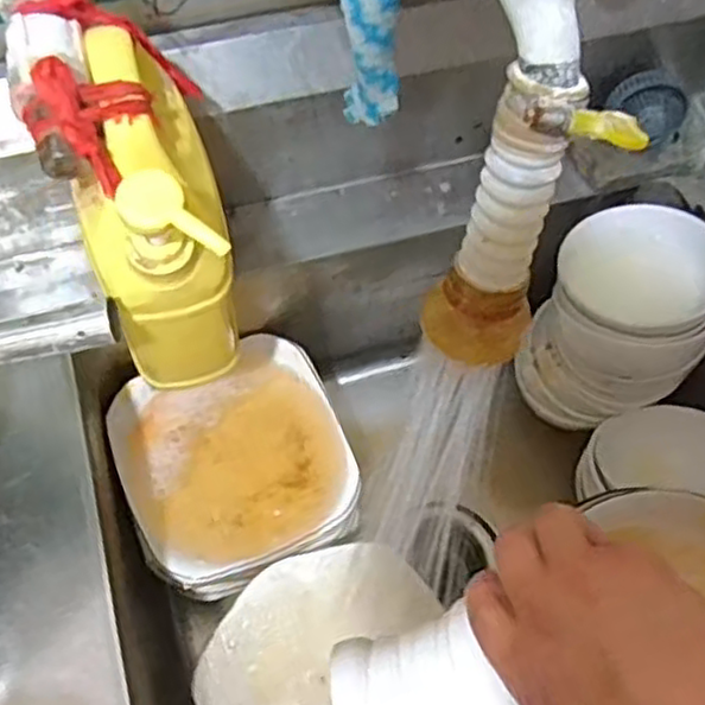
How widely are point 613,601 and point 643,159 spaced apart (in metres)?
0.45

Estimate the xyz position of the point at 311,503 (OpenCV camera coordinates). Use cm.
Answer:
(-3.4, 12.6, 68.2)

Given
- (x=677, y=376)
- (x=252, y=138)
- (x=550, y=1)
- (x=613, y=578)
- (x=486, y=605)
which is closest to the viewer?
(x=550, y=1)

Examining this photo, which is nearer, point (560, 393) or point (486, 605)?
point (486, 605)

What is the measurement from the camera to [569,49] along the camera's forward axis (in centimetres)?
26.4

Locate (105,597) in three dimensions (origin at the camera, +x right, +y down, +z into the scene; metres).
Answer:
(-0.153, 0.151, 0.509)

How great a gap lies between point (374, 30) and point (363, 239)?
0.29 m

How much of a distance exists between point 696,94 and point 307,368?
1.336 ft

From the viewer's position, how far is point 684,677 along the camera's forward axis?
266 millimetres

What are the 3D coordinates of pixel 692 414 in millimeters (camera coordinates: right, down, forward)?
(294, 54, 702)

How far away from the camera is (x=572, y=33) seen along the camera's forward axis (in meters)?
0.26

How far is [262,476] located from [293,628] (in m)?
0.12

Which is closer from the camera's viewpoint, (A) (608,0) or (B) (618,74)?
(A) (608,0)

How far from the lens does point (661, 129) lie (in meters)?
0.64

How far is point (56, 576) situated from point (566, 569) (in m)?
0.34

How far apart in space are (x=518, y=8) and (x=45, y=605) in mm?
440

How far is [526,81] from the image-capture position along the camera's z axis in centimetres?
26.7

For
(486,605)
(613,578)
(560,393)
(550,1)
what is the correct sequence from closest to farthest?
(550,1), (613,578), (486,605), (560,393)

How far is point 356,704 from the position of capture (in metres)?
0.39

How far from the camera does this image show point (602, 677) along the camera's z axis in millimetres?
285

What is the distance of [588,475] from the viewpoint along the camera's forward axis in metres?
0.69

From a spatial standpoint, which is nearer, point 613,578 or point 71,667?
point 613,578

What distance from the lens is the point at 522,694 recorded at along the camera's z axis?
12.58 inches
